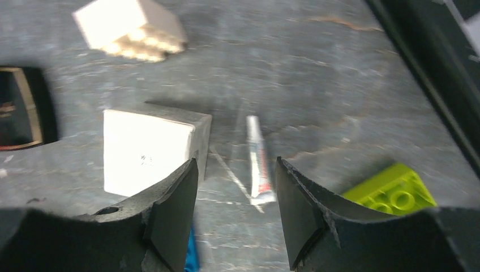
From which side should air be blown at the white box at (147, 150) to move it toward the photo's middle, left or right?
Answer:
left
Should a hand pushing the lime block at (396, 192) toward the gripper rest on its left side, camera's view?
Answer:
no
Annotating this image, I draw a line starting at the gripper and ending at the lime block at (396, 192). Does it head left or right?
Answer:
right
